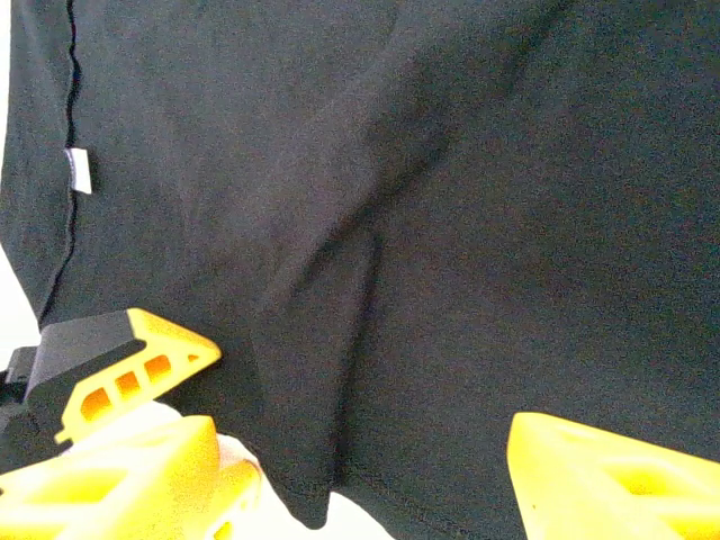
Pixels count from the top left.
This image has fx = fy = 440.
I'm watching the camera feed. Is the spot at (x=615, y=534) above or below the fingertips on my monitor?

Below

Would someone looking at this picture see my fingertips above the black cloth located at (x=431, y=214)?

No

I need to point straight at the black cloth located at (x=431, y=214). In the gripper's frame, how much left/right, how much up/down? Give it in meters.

Right: 0.025 meters, up: 0.022 meters

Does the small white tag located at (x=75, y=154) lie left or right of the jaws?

Left

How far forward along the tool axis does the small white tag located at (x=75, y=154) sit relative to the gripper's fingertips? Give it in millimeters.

208 millimeters

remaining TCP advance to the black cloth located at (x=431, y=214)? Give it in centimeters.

7.9 centimeters

